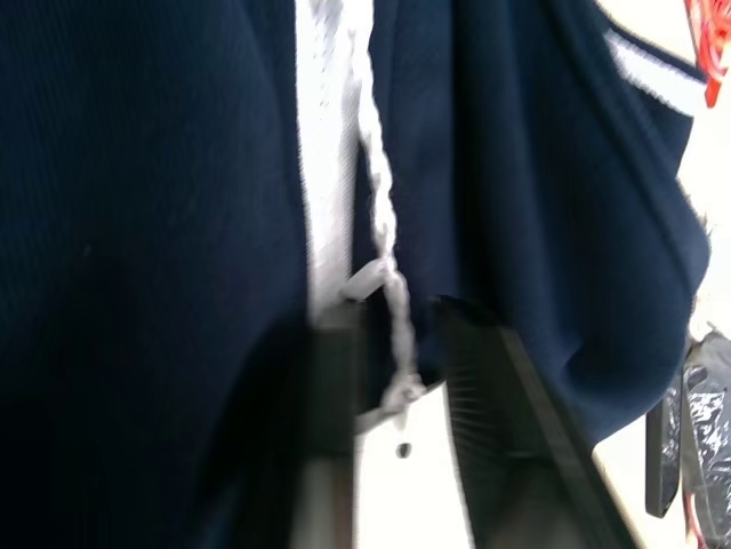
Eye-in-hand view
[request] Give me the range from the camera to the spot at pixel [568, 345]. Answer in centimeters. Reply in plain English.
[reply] Close to 10.9 centimetres.
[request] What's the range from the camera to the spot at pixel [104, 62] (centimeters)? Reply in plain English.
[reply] I'd estimate 6.1 centimetres.
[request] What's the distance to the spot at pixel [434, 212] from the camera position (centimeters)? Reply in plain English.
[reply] The spot at pixel [434, 212] sits about 9.4 centimetres away.
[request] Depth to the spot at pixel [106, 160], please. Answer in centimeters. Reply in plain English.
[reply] The spot at pixel [106, 160] sits about 6.2 centimetres away.
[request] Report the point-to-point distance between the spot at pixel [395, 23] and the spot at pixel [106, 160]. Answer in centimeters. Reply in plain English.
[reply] They're about 5.5 centimetres apart.
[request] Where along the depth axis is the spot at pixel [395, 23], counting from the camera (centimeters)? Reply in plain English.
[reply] About 8.2 centimetres.
